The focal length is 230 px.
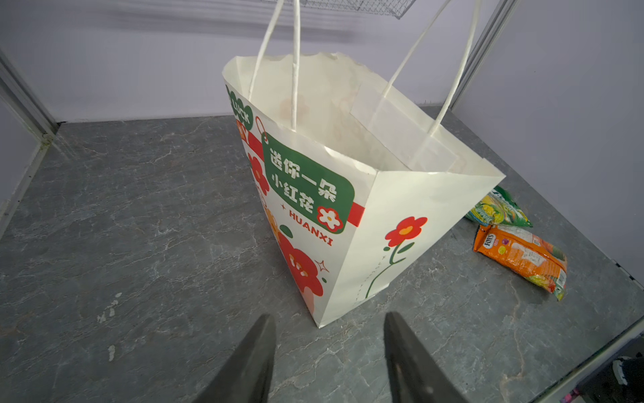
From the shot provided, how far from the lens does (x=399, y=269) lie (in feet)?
0.936

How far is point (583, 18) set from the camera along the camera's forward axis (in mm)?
555

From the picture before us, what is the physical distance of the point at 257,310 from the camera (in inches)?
13.15

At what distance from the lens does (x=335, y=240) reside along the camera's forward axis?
20.0 centimetres

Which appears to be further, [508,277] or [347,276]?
[508,277]

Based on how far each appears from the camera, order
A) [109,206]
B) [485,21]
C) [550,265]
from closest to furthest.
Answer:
[109,206]
[550,265]
[485,21]

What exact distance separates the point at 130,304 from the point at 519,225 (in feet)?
2.360

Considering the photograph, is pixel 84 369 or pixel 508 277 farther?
pixel 508 277

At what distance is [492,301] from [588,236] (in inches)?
18.17

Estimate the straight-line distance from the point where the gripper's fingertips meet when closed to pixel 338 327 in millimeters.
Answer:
277

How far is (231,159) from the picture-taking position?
50.9 cm

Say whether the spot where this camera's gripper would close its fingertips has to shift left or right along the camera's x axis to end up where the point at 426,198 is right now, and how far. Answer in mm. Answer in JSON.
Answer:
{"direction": "right", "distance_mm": 78}

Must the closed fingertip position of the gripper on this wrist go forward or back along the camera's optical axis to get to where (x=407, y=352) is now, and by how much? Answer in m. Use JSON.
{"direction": "back", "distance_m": 0.023}

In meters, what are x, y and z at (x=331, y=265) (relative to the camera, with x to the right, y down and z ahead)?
(0.006, 0.062, 0.223)

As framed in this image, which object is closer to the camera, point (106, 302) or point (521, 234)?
point (106, 302)

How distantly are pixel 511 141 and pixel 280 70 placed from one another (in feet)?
2.686

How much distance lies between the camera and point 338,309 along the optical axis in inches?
11.92

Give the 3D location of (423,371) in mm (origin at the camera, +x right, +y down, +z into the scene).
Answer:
(27, 46, 64)

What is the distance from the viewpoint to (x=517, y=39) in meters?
0.682

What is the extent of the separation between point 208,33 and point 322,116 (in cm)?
38.4

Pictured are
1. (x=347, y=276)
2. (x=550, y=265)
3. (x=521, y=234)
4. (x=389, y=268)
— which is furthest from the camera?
(x=521, y=234)

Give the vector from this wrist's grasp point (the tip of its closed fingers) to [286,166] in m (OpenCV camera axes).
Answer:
(-0.032, -0.076, 0.094)

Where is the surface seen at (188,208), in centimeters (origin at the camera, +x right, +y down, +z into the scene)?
(-25.5, 1.6, 41.8)

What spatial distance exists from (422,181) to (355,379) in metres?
0.280

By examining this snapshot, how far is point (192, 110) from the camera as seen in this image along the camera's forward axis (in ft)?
1.954

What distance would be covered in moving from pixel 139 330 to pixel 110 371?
0.140 feet

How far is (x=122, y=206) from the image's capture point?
40.0cm
